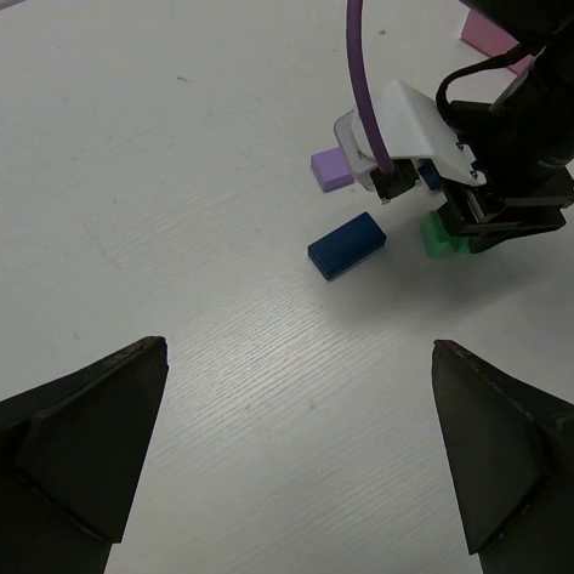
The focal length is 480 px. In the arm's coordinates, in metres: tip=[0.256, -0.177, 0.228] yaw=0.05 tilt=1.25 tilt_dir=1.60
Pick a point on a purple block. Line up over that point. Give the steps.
Purple block: at (329, 164)
Spot straight below the gripper: (289, 423)
Gap right in the image ≈ 0.030 m
Gap up in the image ≈ 0.216 m
Image right, in the arm's axes = (cos(yaw), sin(yaw)) = (cos(0.05), sin(0.05)) = (0.999, 0.050)
Image up, in the arm's axes = (-sin(yaw), cos(yaw)) = (-0.050, 0.999)
Move = gap right · image right + gap up · image up = 0.030 · (0.999, 0.050) + 0.216 · (-0.050, 0.999) = (0.019, 0.217) m
Target = tip + move = (0.256, -0.177) + (0.019, 0.217) = (0.275, 0.040) m
Distance to move = √(0.019² + 0.217²) = 0.218 m
Lined up already (within 0.02 m)? 0.218 ≥ 0.02, so no
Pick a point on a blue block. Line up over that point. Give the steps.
Blue block: at (356, 239)
Spot straight below the gripper: (289, 423)
Gap right in the image ≈ 0.051 m
Gap up in the image ≈ 0.144 m
Image right, in the arm's axes = (cos(yaw), sin(yaw)) = (cos(0.05), sin(0.05)) = (0.999, 0.050)
Image up, in the arm's axes = (-sin(yaw), cos(yaw)) = (-0.050, 0.999)
Move = gap right · image right + gap up · image up = 0.051 · (0.999, 0.050) + 0.144 · (-0.050, 0.999) = (0.044, 0.146) m
Target = tip + move = (0.256, -0.177) + (0.044, 0.146) = (0.300, -0.031) m
Distance to move = √(0.044² + 0.146²) = 0.152 m
Lined up already (within 0.02 m)? 0.152 ≥ 0.02, so no
